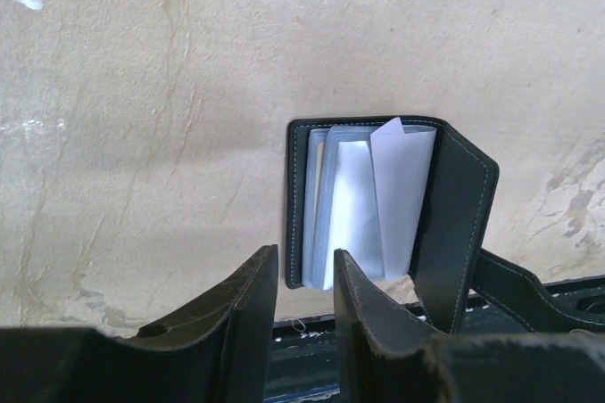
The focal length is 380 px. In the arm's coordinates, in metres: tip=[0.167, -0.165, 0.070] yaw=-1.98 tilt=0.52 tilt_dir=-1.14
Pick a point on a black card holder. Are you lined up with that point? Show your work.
Black card holder: pixel (462, 179)
Spot straight below the gripper: (265, 187)
Offset right in the image ≈ 0.081 m
Offset up in the image ≈ 0.014 m
Image right, in the arm's axes = (cos(yaw), sin(yaw)) = (cos(-1.98), sin(-1.98)) = (-0.398, -0.917)
Image up, in the arm's axes = (-sin(yaw), cos(yaw)) = (0.917, -0.398)
Move = offset right * image right + offset up * image up = 0.081 * (-0.398, -0.917) + 0.014 * (0.917, -0.398) = (-0.019, -0.080) m
Goal = tip + move = (0.167, -0.165) + (-0.019, -0.080) = (0.148, -0.245) m
Distance to move = sqrt((-0.019)^2 + (-0.080)^2) = 0.082 m
Lined up (within 0.02 m)? 0.082 >= 0.02, so no
